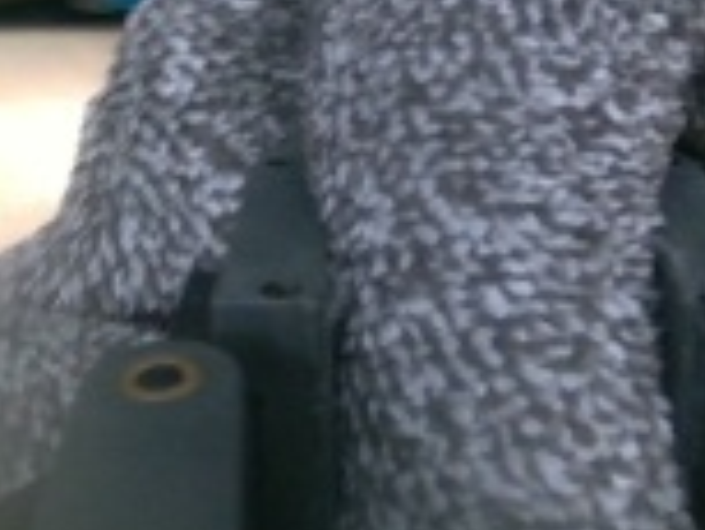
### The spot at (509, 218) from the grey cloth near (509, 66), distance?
roughly 1.1 centimeters

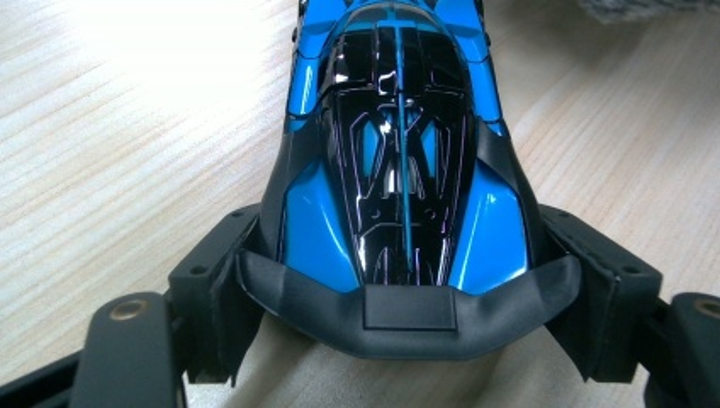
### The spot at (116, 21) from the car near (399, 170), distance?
roughly 16.6 centimeters

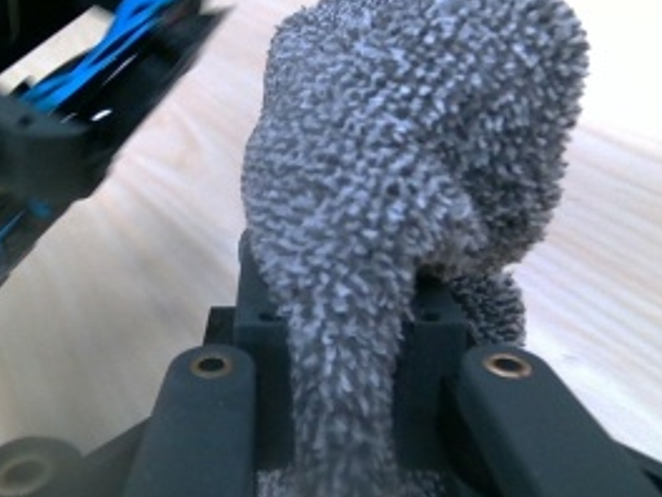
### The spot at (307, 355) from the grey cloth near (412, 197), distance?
roughly 2.7 centimeters

